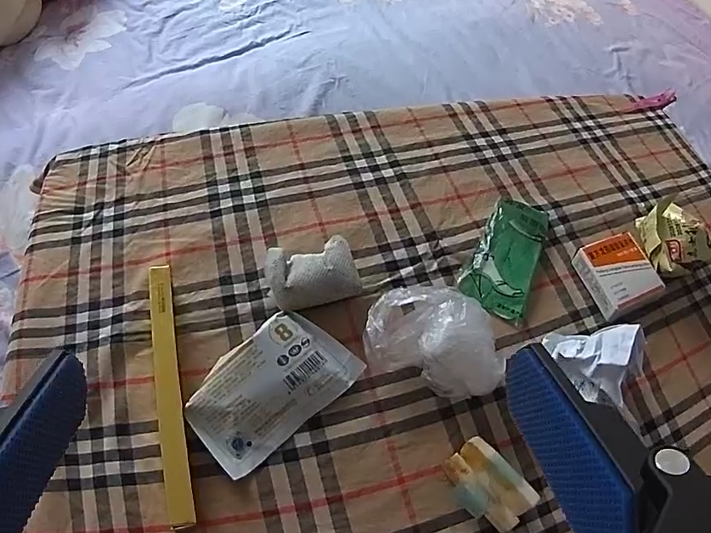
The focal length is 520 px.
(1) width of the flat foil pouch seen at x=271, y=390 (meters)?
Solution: Approximately 0.054 meters.
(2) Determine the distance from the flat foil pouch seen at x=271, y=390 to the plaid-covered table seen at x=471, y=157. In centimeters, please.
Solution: Approximately 23.7 centimeters.
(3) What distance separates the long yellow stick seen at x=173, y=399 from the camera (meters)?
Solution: Approximately 0.253 meters.
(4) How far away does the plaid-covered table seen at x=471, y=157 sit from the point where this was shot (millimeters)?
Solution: Approximately 387 millimeters.
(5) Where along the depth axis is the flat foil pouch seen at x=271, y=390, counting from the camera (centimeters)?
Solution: Approximately 25.6 centimeters.
